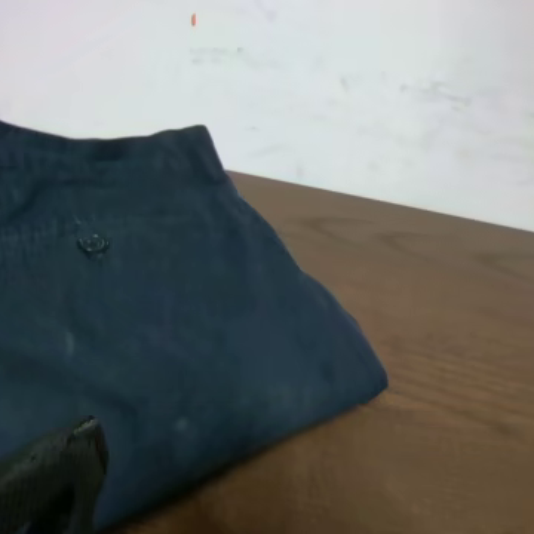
Sliding the fabric at x=83, y=288 straight sideways out of the frame, which way is the longer trip, left or right?
[1] right
[2] left
Answer:
[1] right
After the wrist spins the camera 360 degrees about its viewing axis, where does the fabric at x=83, y=288 appear, right or left?
[1] left
[2] right
Answer:
[1] left
